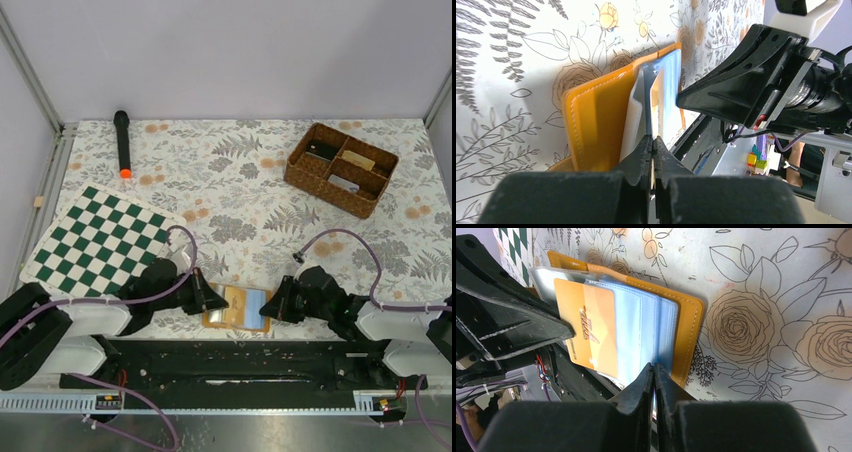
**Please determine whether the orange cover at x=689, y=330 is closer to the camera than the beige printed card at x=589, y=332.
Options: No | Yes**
Yes

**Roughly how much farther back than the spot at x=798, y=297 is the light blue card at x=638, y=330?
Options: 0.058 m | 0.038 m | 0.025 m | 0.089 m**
0.058 m

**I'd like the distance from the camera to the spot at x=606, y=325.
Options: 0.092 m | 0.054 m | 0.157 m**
0.157 m

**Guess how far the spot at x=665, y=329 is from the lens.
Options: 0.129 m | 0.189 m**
0.129 m

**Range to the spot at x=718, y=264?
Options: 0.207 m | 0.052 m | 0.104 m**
0.104 m

